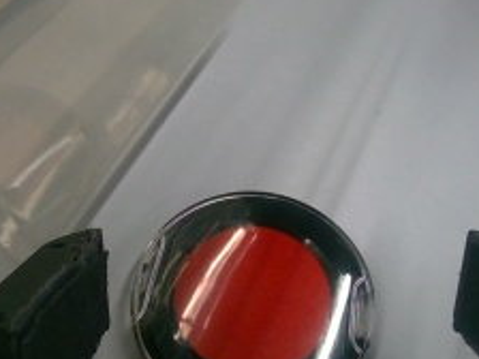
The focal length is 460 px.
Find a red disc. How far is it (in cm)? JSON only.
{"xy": [251, 302], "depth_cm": 12.1}
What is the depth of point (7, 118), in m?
0.158
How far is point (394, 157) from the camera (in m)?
0.157
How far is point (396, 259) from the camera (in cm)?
13.7
